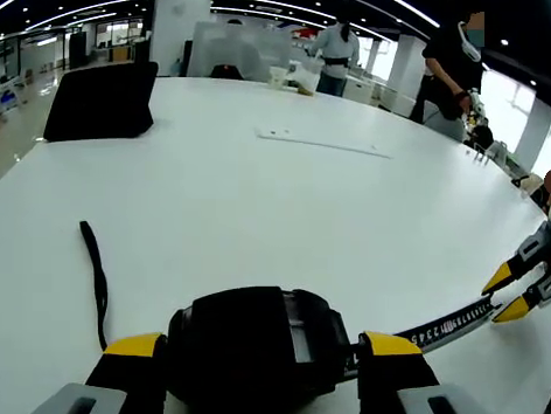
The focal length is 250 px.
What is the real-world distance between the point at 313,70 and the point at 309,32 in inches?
236.59

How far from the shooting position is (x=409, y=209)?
352 mm

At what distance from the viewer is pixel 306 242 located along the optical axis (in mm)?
250

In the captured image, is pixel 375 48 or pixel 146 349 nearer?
pixel 146 349

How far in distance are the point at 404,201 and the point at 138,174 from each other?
40.4cm

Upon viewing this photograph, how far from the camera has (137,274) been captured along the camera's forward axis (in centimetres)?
18.0

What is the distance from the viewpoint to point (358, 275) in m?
0.23

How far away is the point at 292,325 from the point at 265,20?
6926mm

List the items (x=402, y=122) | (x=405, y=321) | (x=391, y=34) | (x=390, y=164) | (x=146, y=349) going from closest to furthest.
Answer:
(x=146, y=349) < (x=405, y=321) < (x=390, y=164) < (x=402, y=122) < (x=391, y=34)

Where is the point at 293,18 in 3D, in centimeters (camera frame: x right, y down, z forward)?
(50.0, -493.0, 506.2)

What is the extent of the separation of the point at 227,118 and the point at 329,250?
388 mm

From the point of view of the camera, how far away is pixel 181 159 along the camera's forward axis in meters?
0.34

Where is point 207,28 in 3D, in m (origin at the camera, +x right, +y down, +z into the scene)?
(-0.300, -0.815, 0.879)

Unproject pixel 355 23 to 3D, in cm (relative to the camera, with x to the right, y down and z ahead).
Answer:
(213.7, -489.8, 501.1)

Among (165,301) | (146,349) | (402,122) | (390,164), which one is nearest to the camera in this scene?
(146,349)

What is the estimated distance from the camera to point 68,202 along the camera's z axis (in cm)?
22.4

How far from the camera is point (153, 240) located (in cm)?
21.3

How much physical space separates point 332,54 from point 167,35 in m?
3.10

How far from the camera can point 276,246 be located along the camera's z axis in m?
0.24

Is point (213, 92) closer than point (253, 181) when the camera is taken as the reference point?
No

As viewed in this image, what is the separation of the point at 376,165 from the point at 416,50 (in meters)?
6.17

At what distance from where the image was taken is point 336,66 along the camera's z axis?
7.990 feet

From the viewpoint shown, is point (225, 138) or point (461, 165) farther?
point (461, 165)
